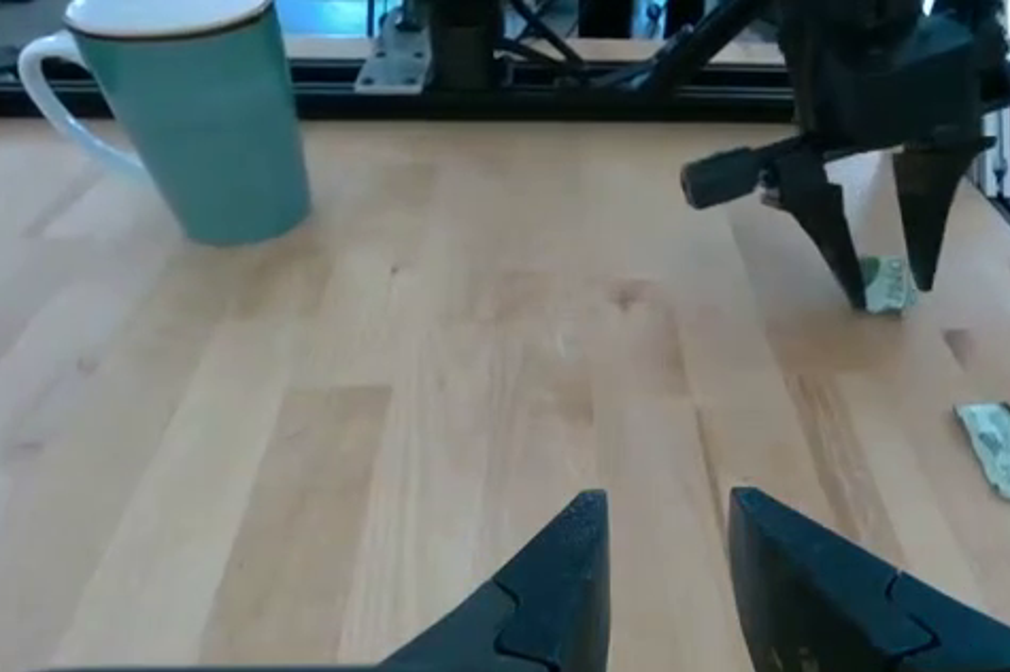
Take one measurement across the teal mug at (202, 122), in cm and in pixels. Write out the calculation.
Real span ≈ 13.1 cm
Endpoints: (52, 122), (296, 122)
Apparent span = 296 - 52 = 244 px
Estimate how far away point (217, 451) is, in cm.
29.2
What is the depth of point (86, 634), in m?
0.234
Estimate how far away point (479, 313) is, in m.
0.363
